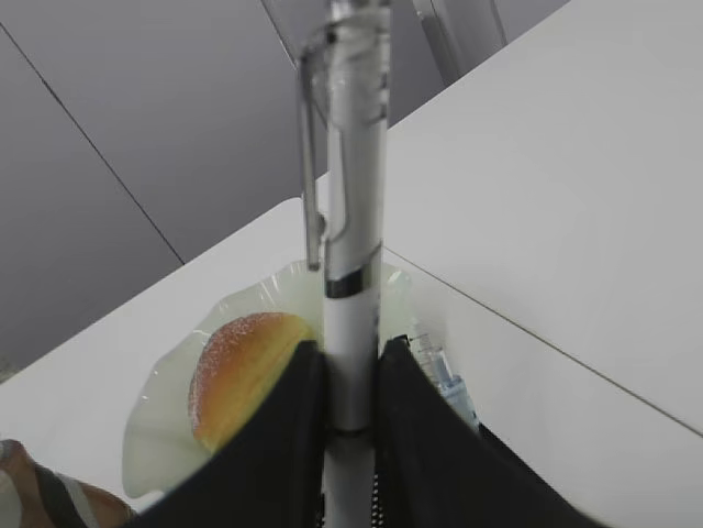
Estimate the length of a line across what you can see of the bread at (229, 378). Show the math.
Real size: about 10.0 cm
Edges: (192, 425), (281, 313)
Size in the image = sqrt((281 - 192)^2 + (425 - 313)^2) = 143 px
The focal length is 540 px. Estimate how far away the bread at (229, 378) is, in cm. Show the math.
Distance = focal length * real size / size in the image = 540 * 10.0 / 143 = 37.8 cm
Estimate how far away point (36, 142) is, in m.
1.01
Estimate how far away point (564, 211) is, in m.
0.45
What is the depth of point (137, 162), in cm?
108.5
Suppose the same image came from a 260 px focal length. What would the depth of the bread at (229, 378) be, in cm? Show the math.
Distance = focal length * real size / size in the image = 260 * 10.0 / 143 = 18.2 cm
